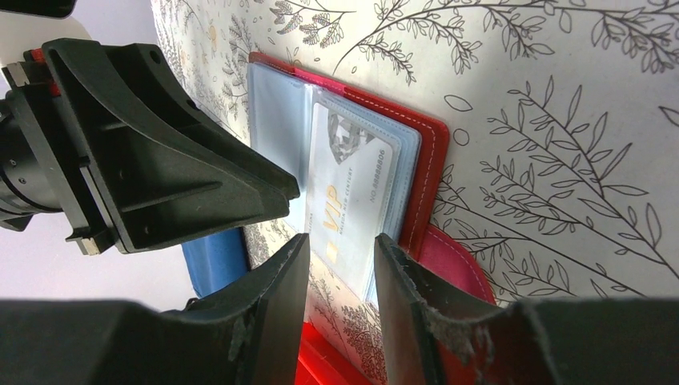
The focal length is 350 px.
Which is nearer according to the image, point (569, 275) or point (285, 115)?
point (569, 275)

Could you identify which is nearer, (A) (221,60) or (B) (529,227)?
(B) (529,227)

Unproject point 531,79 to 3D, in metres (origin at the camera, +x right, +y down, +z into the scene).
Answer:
(0.052, -0.032, 0.094)

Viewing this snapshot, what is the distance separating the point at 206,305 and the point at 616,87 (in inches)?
4.12

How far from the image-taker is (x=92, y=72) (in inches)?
5.87

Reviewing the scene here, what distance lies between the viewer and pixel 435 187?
13.0 cm

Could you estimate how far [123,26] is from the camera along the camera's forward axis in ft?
1.528

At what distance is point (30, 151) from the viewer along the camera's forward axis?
0.168 metres

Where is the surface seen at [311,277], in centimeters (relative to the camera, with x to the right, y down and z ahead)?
(-2.2, 5.7, 24.5)

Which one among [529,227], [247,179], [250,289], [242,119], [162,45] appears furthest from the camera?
[162,45]

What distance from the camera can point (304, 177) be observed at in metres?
0.195

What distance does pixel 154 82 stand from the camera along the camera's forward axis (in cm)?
18.8

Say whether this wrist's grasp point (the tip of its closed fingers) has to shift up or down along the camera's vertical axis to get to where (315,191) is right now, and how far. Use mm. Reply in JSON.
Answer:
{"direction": "up", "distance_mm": 21}

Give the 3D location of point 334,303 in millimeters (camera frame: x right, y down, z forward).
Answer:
(-6, 70, 226)

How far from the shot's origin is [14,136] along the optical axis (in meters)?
0.170

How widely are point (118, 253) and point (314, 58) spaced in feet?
2.028

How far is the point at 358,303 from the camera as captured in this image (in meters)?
0.201

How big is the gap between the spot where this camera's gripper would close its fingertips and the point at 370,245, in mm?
20

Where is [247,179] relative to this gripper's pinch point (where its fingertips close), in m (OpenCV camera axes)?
(-0.047, -0.027, 0.022)

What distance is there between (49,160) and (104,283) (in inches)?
23.49

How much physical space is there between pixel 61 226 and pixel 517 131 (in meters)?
0.663

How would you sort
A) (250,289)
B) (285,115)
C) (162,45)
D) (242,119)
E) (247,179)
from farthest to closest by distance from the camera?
(162,45) → (242,119) → (285,115) → (247,179) → (250,289)

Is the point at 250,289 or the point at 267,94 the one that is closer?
the point at 250,289

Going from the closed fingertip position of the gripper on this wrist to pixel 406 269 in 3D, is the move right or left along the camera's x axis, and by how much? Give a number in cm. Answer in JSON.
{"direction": "right", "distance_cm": 1.9}

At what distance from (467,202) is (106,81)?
162mm

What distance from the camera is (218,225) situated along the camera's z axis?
7.04 inches

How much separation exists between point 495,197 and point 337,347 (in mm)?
173
